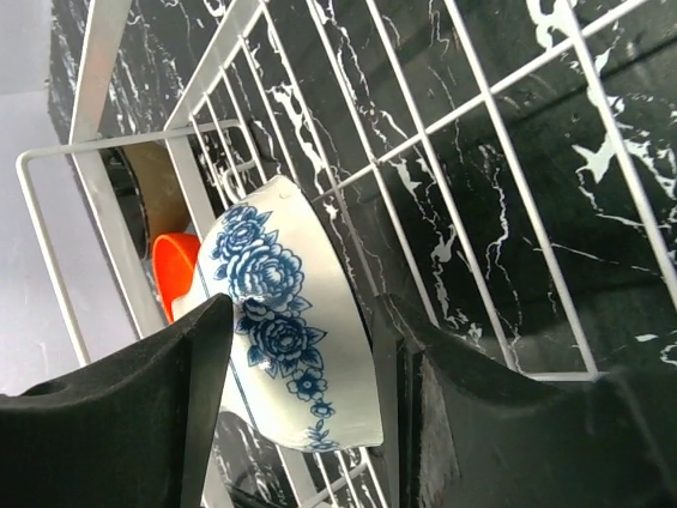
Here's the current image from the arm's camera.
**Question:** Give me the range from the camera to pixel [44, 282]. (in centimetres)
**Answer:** around 81.9 centimetres

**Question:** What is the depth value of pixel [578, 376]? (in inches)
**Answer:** around 7.3 inches

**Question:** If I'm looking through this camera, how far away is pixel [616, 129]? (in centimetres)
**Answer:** around 14.6 centimetres

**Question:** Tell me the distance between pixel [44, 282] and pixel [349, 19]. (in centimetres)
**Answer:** around 81.3 centimetres

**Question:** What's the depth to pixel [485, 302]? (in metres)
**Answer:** around 0.206 metres

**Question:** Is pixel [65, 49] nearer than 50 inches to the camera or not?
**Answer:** yes

